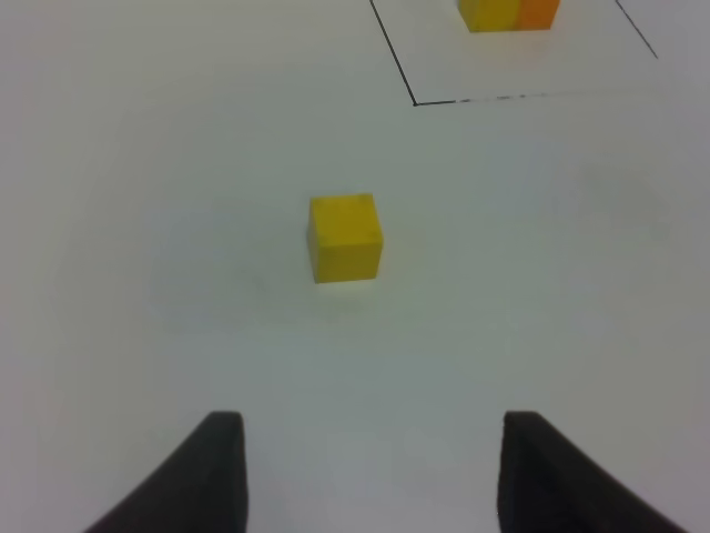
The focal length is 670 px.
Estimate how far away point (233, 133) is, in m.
0.483
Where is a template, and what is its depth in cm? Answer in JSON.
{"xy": [511, 62], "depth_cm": 55.1}
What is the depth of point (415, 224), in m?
0.442
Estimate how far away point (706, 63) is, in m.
0.563
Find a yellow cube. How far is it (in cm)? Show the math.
Position in the image: (345, 235)
Endpoints: (342, 196), (348, 281)
Size in pixels = √((348 − 342)² + (281 − 196)²) = 85 px
True size ≈ 5.2 cm
Distance = focal length × true size ÷ size in pixels = 670 × 5.2 ÷ 85 = 41.0 cm
